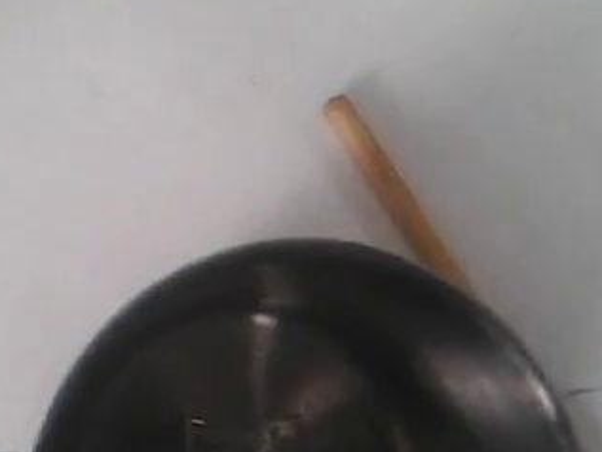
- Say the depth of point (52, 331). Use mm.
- 211 mm
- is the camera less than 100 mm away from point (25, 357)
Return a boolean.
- false
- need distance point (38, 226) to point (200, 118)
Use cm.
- 4.7 cm
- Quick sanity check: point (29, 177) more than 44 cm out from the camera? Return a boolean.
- false
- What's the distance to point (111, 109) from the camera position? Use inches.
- 8.9 in
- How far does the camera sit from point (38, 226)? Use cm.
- 21.6 cm
